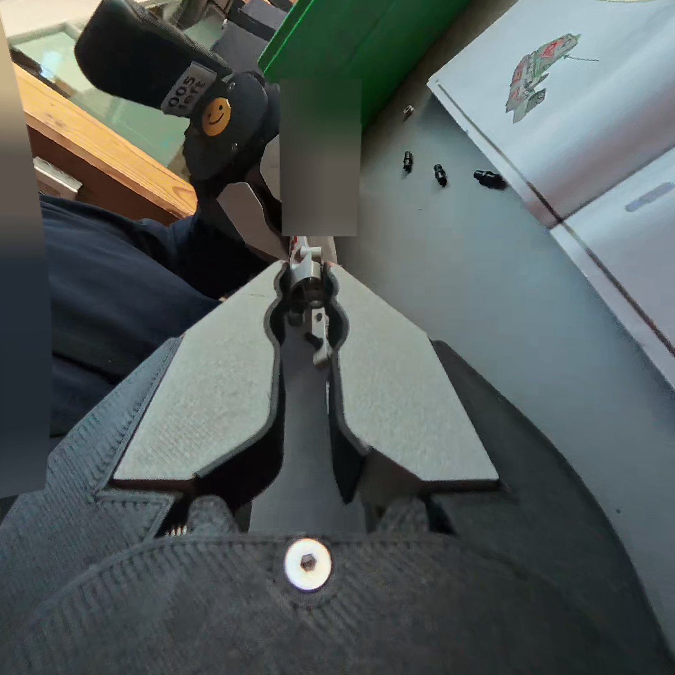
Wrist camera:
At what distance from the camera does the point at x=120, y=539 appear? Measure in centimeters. Close to 5.6 cm.
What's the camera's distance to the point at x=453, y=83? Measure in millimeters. Depth: 247 mm.
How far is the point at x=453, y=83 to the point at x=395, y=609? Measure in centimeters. Roughly 29.2 cm.
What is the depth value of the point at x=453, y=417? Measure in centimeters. The depth is 8.0 cm.
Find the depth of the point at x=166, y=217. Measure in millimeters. 930 mm.
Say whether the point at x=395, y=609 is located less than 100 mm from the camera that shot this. Yes.
